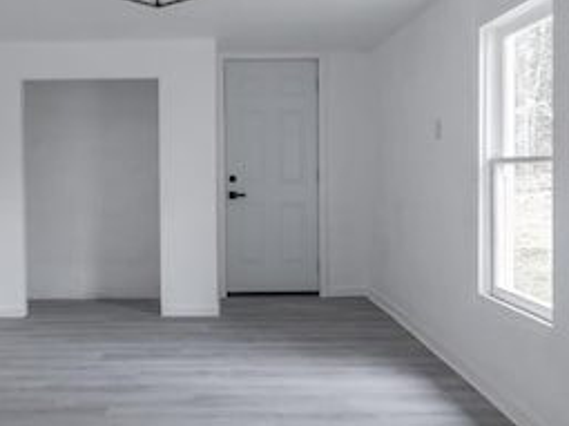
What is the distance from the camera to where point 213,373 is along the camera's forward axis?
3.95m

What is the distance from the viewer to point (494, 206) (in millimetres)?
3702

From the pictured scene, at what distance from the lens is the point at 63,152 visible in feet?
20.1

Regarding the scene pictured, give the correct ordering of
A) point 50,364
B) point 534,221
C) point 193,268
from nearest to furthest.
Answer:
point 534,221 → point 50,364 → point 193,268

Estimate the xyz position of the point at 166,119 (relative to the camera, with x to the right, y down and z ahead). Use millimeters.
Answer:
(-980, -769, 5308)

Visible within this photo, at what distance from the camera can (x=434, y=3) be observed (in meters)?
4.32

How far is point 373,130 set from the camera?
20.2 feet

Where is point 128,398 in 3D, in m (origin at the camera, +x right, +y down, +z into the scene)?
(-0.83, 0.97, 3.49)

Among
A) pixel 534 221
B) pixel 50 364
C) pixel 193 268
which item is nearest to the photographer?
pixel 534 221

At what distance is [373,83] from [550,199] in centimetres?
312

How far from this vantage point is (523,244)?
3.49 metres

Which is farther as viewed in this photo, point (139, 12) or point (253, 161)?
point (253, 161)

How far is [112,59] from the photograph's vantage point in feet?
17.1

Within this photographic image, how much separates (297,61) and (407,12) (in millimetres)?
1720

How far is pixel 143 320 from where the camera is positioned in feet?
17.4

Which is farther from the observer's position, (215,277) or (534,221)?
(215,277)

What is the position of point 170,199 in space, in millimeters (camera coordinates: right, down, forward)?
(-954, -117, 5399)

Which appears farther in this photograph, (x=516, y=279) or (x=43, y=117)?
(x=43, y=117)

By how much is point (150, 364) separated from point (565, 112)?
2.70 m

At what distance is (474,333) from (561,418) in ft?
3.23

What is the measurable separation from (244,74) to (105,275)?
2.30 m

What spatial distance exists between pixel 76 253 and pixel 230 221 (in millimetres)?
1495

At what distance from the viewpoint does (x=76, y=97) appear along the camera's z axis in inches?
240
